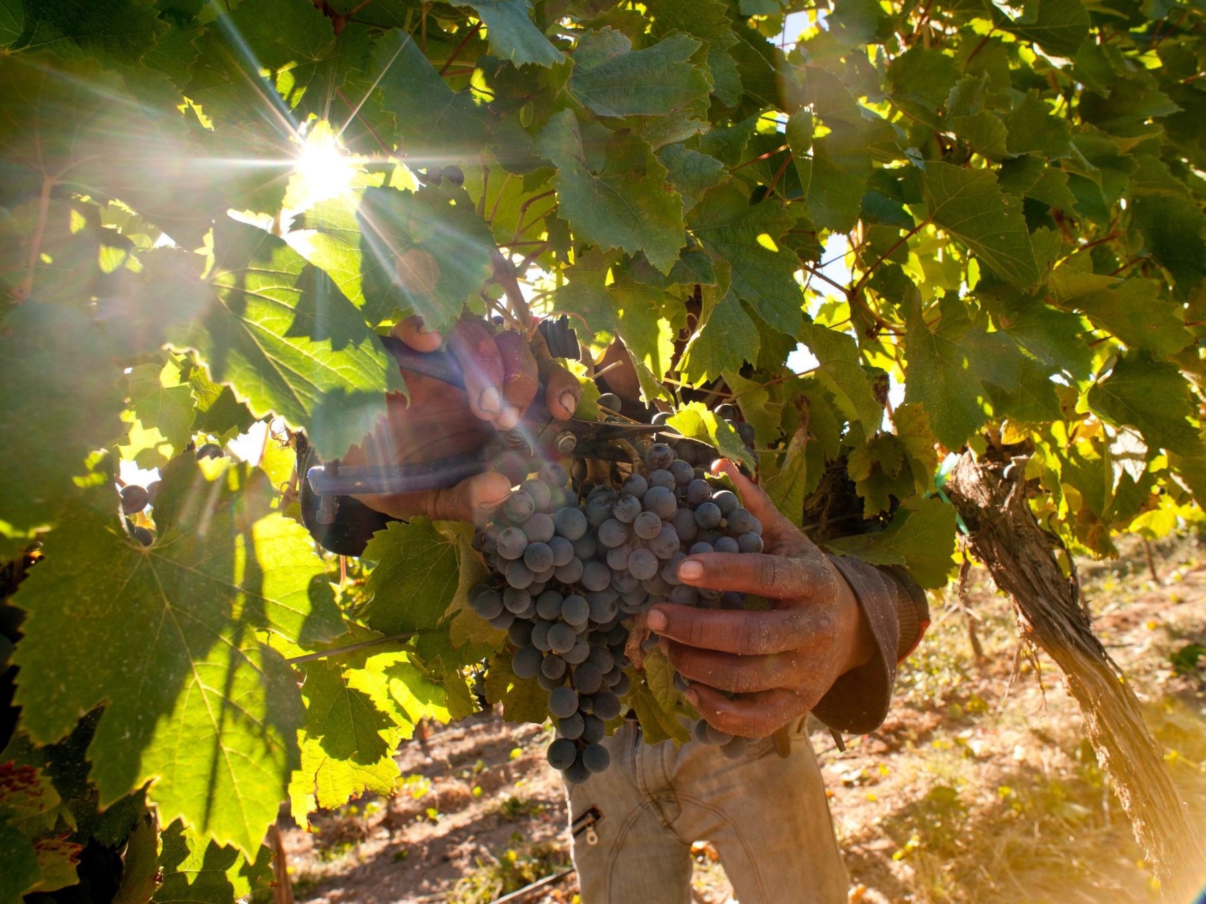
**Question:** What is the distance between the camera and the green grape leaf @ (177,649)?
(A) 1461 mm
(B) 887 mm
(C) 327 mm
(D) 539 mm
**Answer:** C

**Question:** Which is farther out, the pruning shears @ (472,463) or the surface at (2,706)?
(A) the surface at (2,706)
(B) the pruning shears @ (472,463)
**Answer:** B

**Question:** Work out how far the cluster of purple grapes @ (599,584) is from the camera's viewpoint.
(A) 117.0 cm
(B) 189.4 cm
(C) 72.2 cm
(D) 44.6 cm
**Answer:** D

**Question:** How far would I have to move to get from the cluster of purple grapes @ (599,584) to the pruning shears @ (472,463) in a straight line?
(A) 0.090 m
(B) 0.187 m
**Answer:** A

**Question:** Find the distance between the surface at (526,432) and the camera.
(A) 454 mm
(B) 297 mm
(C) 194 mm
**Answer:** A

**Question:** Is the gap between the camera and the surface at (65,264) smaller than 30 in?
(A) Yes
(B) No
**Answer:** A

